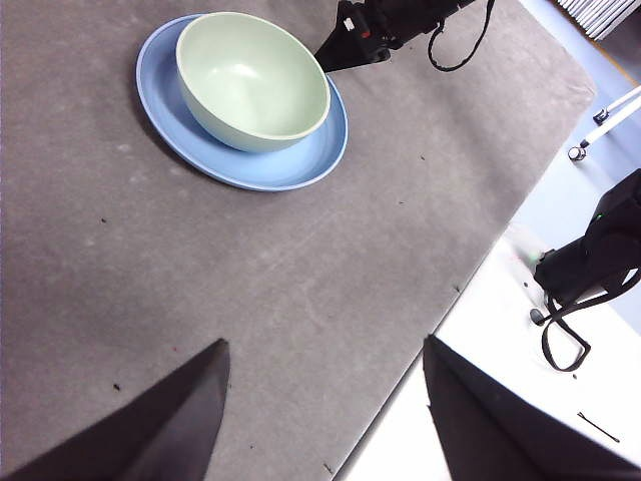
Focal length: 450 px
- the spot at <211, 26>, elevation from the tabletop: 1.9 inches
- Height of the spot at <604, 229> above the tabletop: 4.2 inches
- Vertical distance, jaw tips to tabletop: 9.0 inches
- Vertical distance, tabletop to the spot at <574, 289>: 1.9 inches
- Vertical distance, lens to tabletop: 13.3 inches
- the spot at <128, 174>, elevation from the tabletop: 0.0 inches
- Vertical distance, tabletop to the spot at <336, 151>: 0.7 inches
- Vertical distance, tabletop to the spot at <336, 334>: 0.0 inches
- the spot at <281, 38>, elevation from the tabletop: 1.9 inches
